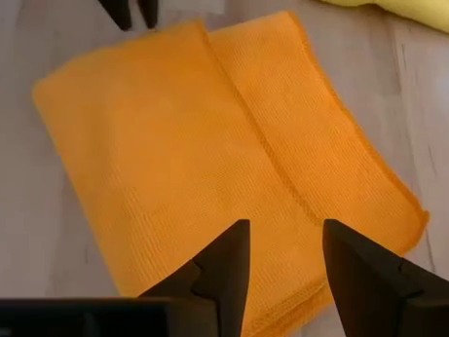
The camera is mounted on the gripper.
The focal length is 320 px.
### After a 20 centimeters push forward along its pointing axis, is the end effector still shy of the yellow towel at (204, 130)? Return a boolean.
false

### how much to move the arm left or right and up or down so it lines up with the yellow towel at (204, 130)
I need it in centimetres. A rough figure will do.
5 left, 1 up

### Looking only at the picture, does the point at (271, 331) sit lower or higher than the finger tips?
lower

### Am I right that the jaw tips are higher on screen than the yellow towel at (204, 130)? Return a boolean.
false

